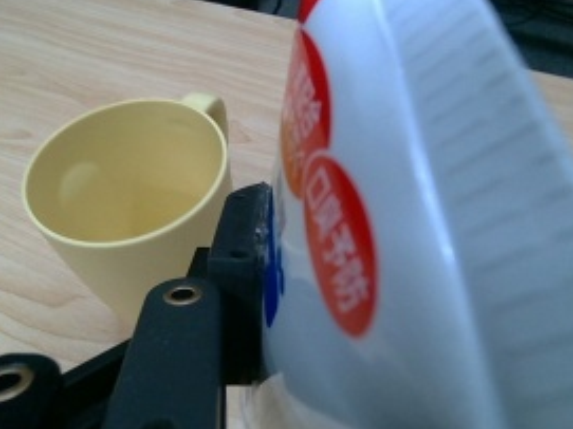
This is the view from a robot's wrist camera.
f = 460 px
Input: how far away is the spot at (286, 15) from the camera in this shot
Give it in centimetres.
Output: roughly 167.3 cm
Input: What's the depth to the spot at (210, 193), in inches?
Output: roughly 7.1 in
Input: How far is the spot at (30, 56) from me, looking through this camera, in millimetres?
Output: roughly 426 mm
